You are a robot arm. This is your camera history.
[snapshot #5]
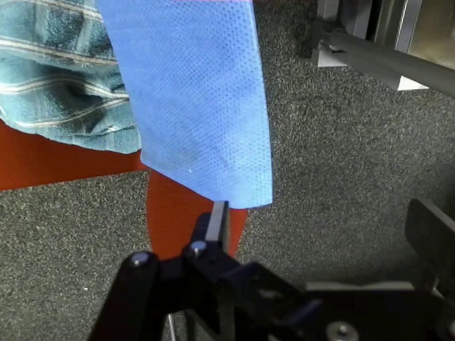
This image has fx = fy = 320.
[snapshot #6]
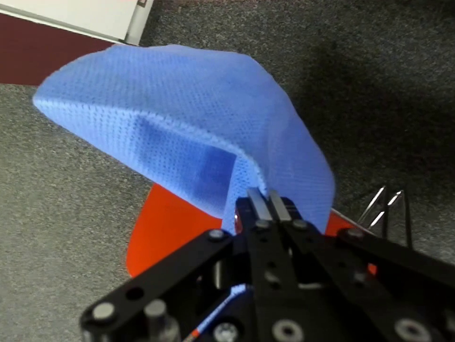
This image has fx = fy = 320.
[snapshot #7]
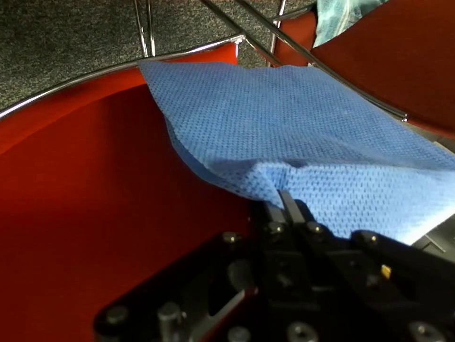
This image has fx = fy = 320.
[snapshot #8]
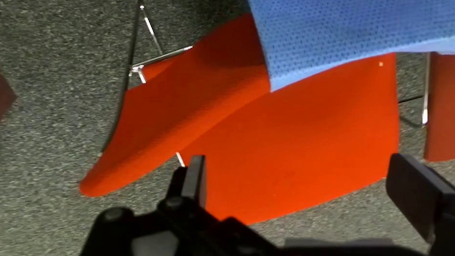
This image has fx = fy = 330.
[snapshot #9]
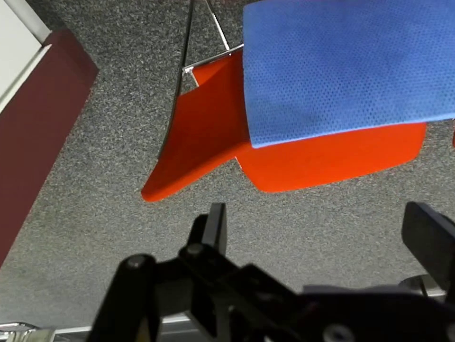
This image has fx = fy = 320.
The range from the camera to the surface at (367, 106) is 284mm.
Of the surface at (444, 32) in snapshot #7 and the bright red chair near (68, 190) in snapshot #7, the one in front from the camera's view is the bright red chair near (68, 190) in snapshot #7.
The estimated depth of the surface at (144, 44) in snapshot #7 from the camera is 854mm.
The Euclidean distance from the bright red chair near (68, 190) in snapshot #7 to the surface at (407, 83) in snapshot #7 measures 390mm.
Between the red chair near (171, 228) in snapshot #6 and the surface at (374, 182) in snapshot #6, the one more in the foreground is the red chair near (171, 228) in snapshot #6.
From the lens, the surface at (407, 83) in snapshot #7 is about 399mm away.
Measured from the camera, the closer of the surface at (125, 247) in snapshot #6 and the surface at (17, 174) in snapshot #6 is the surface at (125, 247) in snapshot #6.
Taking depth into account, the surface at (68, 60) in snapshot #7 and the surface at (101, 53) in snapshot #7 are 80mm apart.
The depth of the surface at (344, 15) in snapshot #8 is 224mm.
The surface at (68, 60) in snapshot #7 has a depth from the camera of 763mm.
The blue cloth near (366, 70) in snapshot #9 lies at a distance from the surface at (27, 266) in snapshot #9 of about 2719mm.
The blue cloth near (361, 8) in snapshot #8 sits 226mm from the camera.
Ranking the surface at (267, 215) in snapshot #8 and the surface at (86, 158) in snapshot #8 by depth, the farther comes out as the surface at (86, 158) in snapshot #8.
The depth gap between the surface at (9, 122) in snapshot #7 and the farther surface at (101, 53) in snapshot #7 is 446mm.
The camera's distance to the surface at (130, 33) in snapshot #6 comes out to 1132mm.
